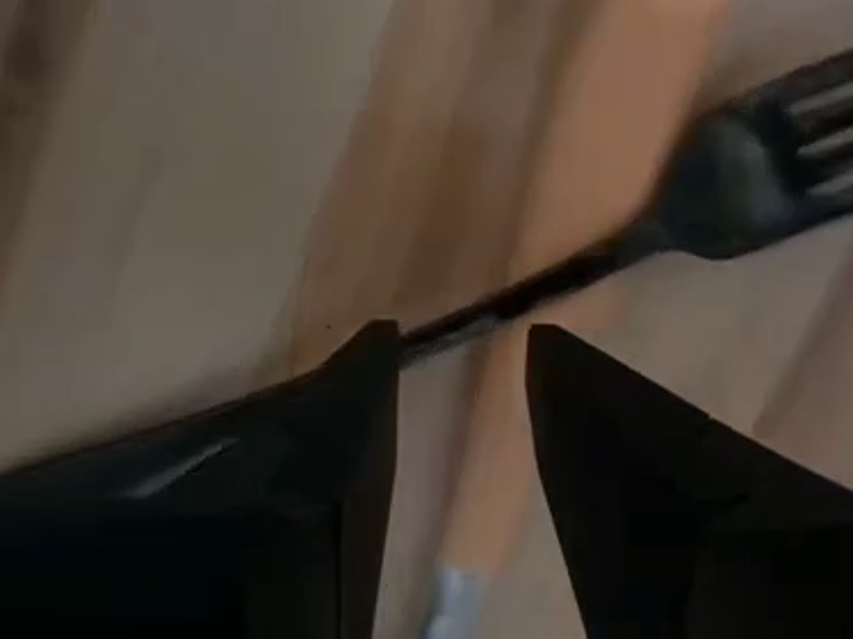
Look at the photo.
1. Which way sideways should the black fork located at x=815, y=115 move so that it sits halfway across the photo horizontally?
left
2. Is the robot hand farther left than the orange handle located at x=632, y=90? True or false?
true
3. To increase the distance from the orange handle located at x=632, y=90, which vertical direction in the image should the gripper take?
down
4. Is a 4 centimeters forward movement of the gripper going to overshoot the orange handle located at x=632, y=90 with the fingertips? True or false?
true
